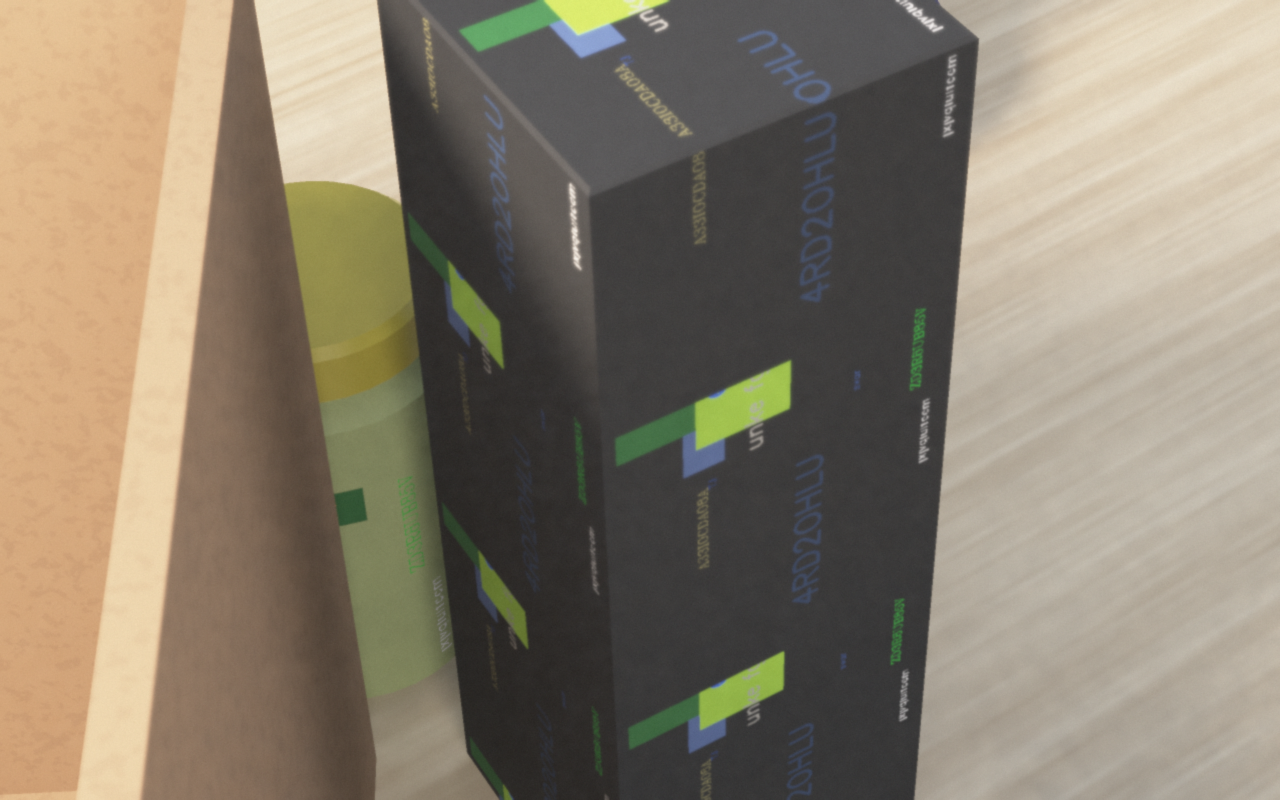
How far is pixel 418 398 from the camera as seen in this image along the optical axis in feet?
1.697

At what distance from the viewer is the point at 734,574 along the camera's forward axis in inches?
17.73

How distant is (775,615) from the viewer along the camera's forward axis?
0.465 m

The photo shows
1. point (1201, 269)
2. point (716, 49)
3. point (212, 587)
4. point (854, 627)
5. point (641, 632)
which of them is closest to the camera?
point (212, 587)

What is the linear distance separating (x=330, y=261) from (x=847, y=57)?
0.158m

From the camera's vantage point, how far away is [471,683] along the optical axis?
537mm

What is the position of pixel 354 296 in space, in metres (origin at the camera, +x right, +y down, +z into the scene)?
(-0.057, -0.021, 0.509)

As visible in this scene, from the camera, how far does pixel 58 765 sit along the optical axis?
550 millimetres

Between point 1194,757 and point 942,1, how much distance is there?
0.281 meters

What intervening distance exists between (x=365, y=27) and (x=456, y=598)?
0.282 metres

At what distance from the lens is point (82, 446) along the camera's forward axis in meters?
0.482

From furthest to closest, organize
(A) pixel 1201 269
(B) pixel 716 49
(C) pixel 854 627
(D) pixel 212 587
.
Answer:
(A) pixel 1201 269 > (C) pixel 854 627 > (B) pixel 716 49 > (D) pixel 212 587

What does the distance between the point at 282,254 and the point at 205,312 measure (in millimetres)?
90

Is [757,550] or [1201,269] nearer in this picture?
[757,550]

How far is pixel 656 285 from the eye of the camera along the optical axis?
39.2cm

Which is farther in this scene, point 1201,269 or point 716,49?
point 1201,269

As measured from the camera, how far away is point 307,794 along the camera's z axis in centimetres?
43.9

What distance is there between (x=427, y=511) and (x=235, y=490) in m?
0.168

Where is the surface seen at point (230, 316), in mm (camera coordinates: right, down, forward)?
(-60, -12, 376)

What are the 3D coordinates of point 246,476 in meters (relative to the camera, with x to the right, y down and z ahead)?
(-0.059, 0.012, 0.384)

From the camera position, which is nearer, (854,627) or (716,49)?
(716,49)

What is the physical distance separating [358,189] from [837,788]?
0.158m

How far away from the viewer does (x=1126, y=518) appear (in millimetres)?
610
